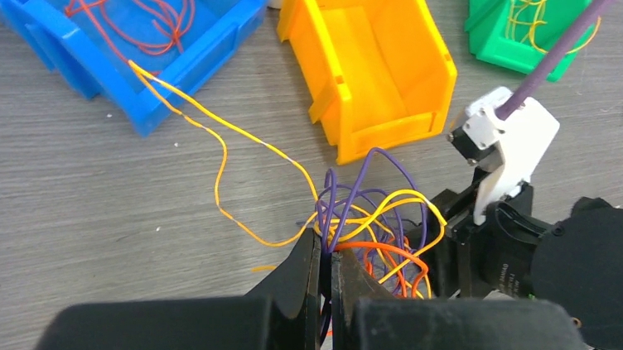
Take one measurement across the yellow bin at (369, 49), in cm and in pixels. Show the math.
Real span ≈ 12.9 cm
Edge pixels: (308, 87), (440, 36)
Span in the image = √((440 − 308)² + (87 − 36)²) = 142 px
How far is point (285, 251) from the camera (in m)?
0.318
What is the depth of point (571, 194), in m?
0.453
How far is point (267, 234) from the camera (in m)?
0.315
